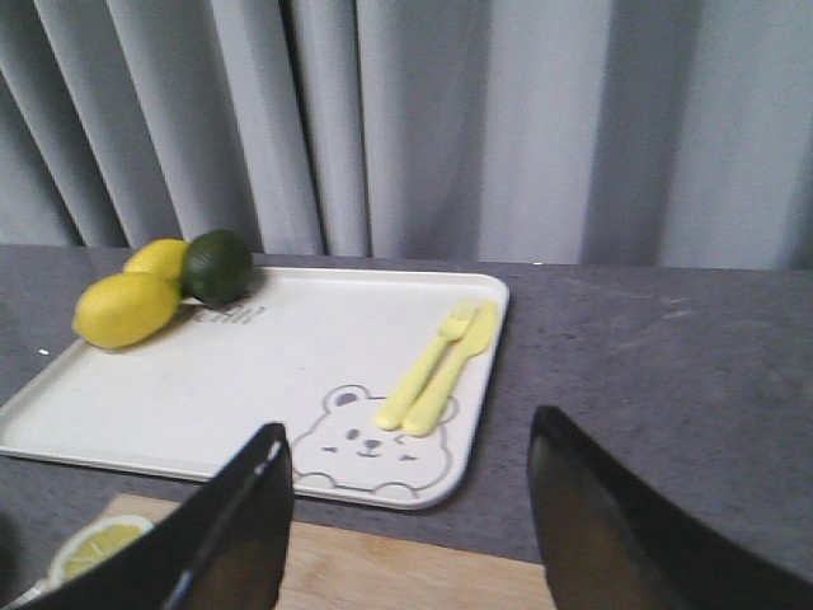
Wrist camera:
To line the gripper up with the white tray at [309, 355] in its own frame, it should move 8.6 cm left and 16.8 cm down.
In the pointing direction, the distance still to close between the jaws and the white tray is 38.2 cm.
